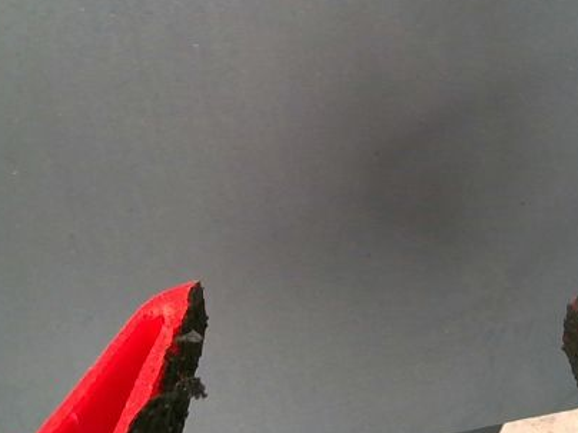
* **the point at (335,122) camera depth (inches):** 10.7
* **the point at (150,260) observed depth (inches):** 11.8
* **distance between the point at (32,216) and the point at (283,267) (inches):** 5.1
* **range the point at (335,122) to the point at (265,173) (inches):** 1.7
